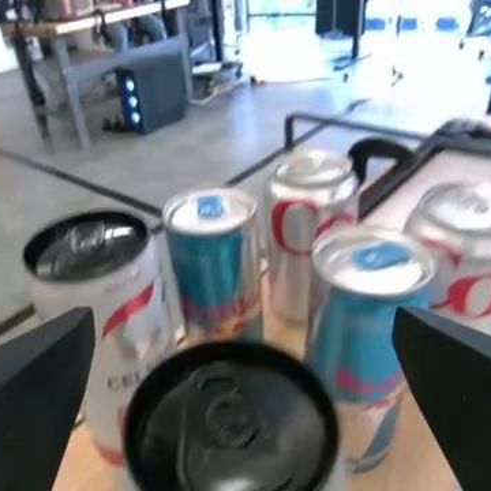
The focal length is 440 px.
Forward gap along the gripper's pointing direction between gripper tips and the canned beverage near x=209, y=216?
About 13.6 cm along the axis.
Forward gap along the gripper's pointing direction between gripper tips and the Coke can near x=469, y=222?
About 12.2 cm along the axis.
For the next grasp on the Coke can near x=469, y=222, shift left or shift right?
Looks like right.
